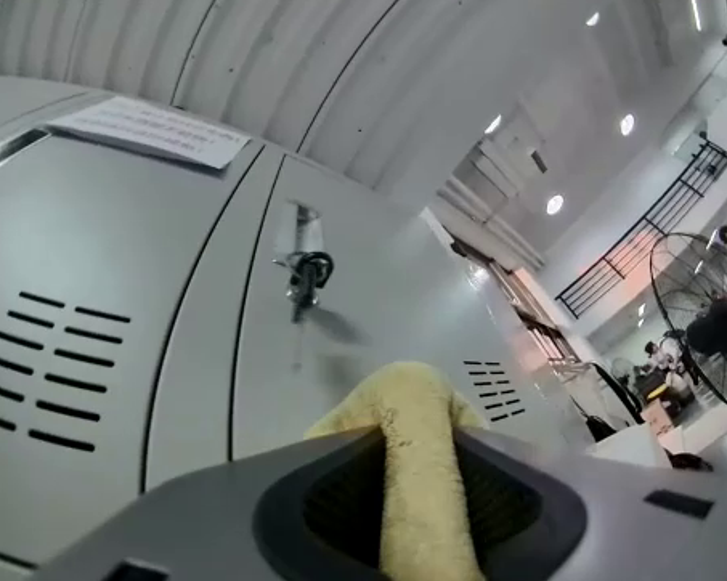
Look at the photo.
**For this image, determine the depth of the surface at (313, 255). (in m)**
0.14

**Say the depth of the surface at (552, 178). (in m)**
3.98

**In terms of distance from the camera, by what margin does the surface at (352, 281) exceed the surface at (219, 336)? (in m)**
0.09

**Which would the camera see as farther away: the surface at (548, 214) or the surface at (581, 382)?**
surface at (548, 214)

**For the log: distance between the surface at (313, 255) and the surface at (581, 382)? (in m)**
2.08

